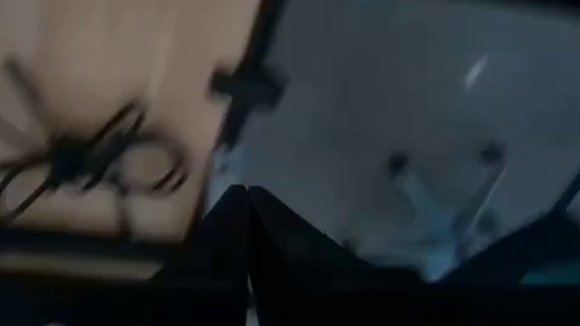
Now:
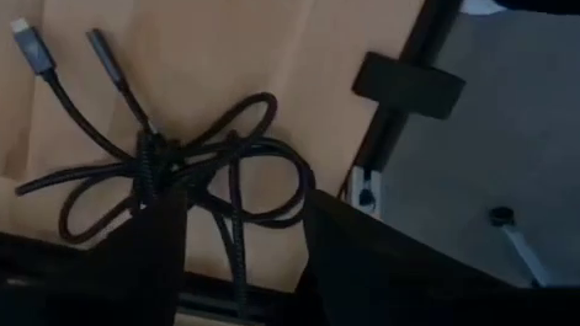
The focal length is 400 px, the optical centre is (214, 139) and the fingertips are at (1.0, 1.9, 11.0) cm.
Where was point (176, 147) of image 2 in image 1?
[80, 143]
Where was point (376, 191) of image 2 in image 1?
[235, 160]
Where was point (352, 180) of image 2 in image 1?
[215, 155]
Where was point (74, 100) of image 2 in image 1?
out of view
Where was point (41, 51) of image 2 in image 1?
out of view
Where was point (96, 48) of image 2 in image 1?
[10, 75]
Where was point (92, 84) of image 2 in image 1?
[10, 100]
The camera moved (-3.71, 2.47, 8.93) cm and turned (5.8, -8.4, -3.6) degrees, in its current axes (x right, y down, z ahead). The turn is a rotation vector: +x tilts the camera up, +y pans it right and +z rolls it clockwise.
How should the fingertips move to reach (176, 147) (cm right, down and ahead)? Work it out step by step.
Same point in image 1: (80, 143)
Lens distortion: small
With the camera's turn undone = (80, 143) rotated by (-5.8, 8.4, 3.6) degrees = (141, 176)
Parallax in x = 141 − 176 = -35 px
Pixels from centre = 141 − 214 = -73 px
Depth = (focal length × move right − pixels from centre × move ahead) / parallax = (400 × (-3.71) − (-73) × 8.93) / (-35) = (-1484 − (-651.89)) / (-35) = -832.11 / (-35) = 23.8 cm
Right of the camera = (x − centre x) × depth / focal length = (176 − 214) × 23.8 / 400 = -2.3 cm
Down from the camera = (y − centre y) × depth / focal length = (147 − 139) × 23.8 / 400 = 0.5 cm
Offset = (right, down, depth) − fingertips = (-2.3, 0.5, 23.8) − (1.0, 1.9, 11.0) = (-3.3, -1.4, 12.8) cm
Is that point where the fingertips would close? no
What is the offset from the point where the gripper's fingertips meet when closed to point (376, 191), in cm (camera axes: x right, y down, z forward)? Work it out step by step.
Same point in image 1: (235, 160)
Lens distortion: small
With the camera's turn undone = (235, 160) rotated by (-5.8, 8.4, 3.6) degrees = (293, 205)
Parallax in x = 293 − 376 = -83 px
Pixels from centre = 293 − 214 = 79 px
Depth = (focal length × move right − pixels from centre × move ahead) / parallax = (400 × (-3.71) − 79 × 8.93) / (-83) = (-1484 − 705.47) / (-83) = -2189.47 / (-83) = 26.4 cm
Right of the camera = (x − centre x) × depth / focal length = (376 − 214) × 26.4 / 400 = 10.7 cm
Down from the camera = (y − centre y) × depth / focal length = (191 − 139) × 26.4 / 400 = 3.4 cm
Offset = (right, down, depth) − fingertips = (10.7, 3.4, 26.4) − (1.0, 1.9, 11.0) = (9.7, 1.5, 15.4) cm
Is that point where the fingertips would close? no
